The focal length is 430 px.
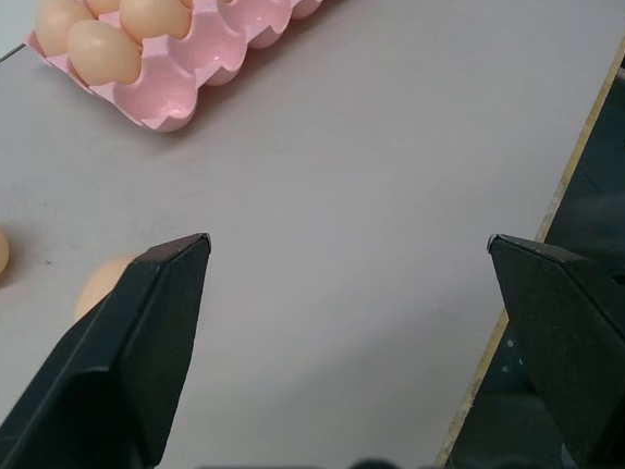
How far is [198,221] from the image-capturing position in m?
0.232

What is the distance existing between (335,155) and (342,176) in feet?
0.053

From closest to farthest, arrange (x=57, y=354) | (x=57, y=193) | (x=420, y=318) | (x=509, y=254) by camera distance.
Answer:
1. (x=57, y=354)
2. (x=509, y=254)
3. (x=420, y=318)
4. (x=57, y=193)

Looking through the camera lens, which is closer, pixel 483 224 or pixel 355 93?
pixel 483 224

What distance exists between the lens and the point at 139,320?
0.064 meters

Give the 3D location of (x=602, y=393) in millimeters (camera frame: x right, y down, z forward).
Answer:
(45, 24, 66)

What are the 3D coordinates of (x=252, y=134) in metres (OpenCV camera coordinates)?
(-0.037, -0.061, 0.261)

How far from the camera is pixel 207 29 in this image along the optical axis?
272 millimetres

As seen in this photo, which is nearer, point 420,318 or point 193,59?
point 420,318

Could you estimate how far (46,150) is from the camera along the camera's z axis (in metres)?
0.263

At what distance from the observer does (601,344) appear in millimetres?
66

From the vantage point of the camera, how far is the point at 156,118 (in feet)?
0.829

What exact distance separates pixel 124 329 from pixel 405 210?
0.188 meters

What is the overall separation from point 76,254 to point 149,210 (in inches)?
1.73

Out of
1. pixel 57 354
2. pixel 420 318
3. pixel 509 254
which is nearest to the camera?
pixel 57 354

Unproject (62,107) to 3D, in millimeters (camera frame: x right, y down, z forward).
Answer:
(-168, -86, 281)

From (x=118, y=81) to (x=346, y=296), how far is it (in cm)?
18.5

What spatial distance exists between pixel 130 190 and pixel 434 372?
189mm

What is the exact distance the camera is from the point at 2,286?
0.218 m

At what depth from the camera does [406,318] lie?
7.89 inches

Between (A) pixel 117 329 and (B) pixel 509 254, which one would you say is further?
(B) pixel 509 254

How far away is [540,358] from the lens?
0.083m

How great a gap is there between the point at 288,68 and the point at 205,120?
0.069m
